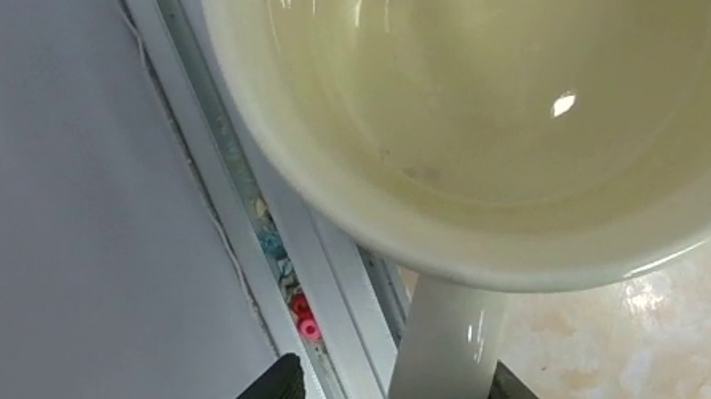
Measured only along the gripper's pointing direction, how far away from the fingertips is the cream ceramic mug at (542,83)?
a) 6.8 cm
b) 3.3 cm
a)
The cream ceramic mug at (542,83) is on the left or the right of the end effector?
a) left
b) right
b)
